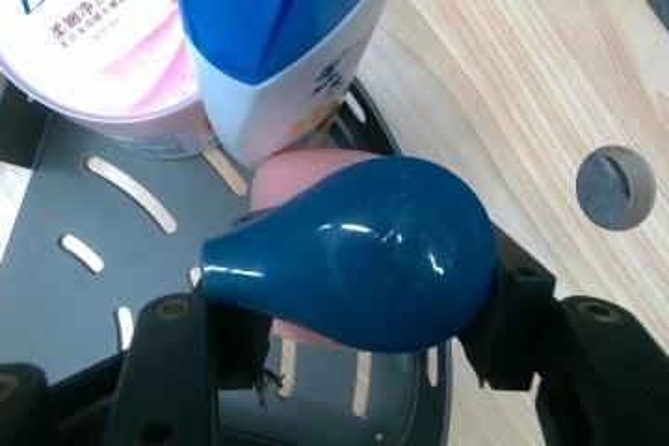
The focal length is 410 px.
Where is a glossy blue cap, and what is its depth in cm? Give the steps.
Location: (365, 261)
Endpoints: (203, 254), (495, 254)
Size in pixels = 495 - 203 = 292 px
Actual size ~ 5.8 cm
Distance from the camera = focal length * actual size / size in pixels = 410 * 5.8 / 292 = 8.1 cm
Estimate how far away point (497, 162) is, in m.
0.23
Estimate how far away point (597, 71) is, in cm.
23.5
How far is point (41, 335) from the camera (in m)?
0.20
